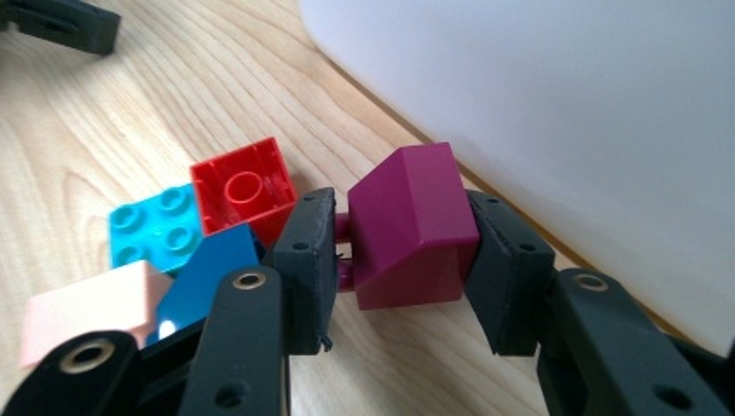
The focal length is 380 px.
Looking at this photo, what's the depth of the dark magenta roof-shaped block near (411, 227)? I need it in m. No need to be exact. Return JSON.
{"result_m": 0.08}

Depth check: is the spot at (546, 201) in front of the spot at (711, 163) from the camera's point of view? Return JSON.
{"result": false}

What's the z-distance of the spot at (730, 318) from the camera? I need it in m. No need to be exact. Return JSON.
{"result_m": 0.09}

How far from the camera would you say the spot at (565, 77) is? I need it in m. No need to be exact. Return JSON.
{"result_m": 0.08}

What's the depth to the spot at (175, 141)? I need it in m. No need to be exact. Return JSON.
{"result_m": 0.17}

